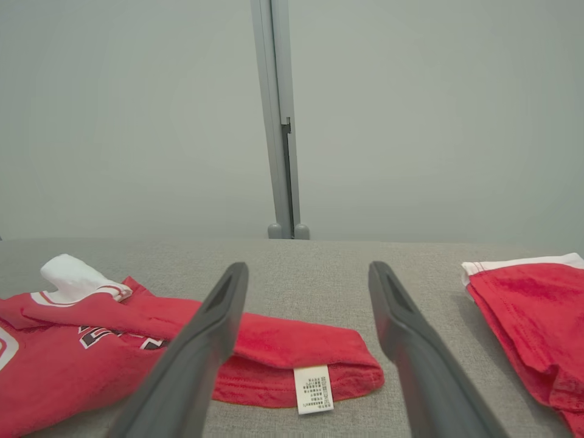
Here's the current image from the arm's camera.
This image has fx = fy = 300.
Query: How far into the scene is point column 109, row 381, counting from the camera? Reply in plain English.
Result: It's roughly 19.8 cm from the lens.
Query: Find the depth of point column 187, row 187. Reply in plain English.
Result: Estimated at 80.9 cm.
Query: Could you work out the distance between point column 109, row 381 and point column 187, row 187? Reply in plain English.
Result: The distance is about 65.8 cm.
